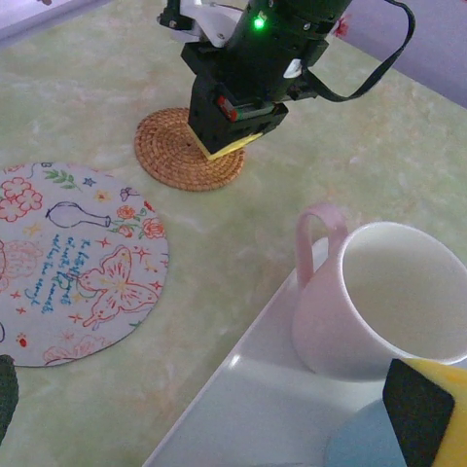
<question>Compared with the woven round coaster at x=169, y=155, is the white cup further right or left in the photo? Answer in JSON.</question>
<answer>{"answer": "right"}</answer>
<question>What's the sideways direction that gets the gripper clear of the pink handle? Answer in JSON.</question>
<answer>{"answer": "left"}</answer>
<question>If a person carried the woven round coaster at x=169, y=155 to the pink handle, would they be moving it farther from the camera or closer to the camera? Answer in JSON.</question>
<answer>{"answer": "closer"}</answer>
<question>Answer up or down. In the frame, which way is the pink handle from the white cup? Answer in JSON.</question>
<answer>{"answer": "up"}</answer>
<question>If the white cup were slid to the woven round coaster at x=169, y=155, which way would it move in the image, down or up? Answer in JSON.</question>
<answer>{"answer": "up"}</answer>
